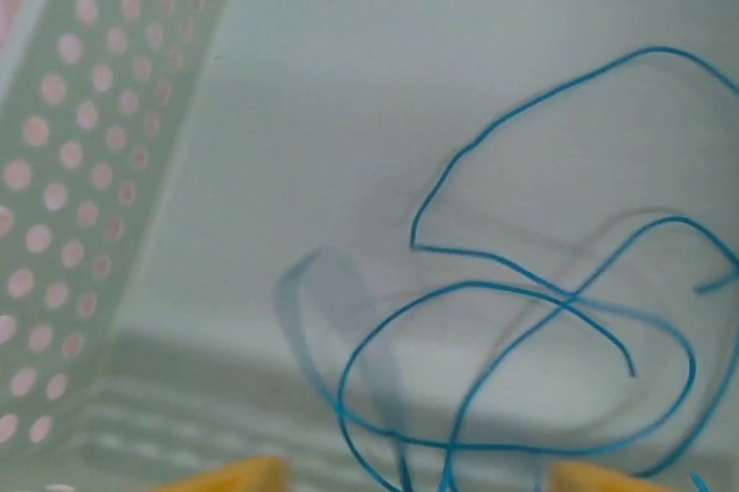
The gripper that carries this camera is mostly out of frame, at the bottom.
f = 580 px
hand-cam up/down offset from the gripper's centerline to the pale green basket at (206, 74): 4.1 cm up
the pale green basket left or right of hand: Left
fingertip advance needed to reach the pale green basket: 19.3 cm
